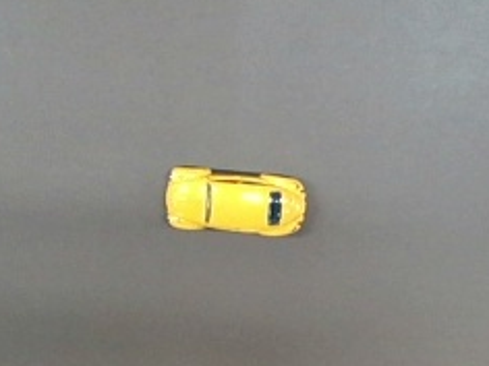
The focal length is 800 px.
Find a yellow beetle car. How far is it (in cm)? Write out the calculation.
Position in the image: (206, 197)
Edges: (166, 195), (306, 208)
Span in the image = √((306 - 166)² + (208 - 195)²) = 141 px
Real span ≈ 10.3 cm
Depth = focal length × real span / span in the image = 800 × 10.3 / 141 = 58.4 cm
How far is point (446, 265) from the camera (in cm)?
62.2
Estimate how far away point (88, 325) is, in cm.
64.9
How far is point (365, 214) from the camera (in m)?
0.618
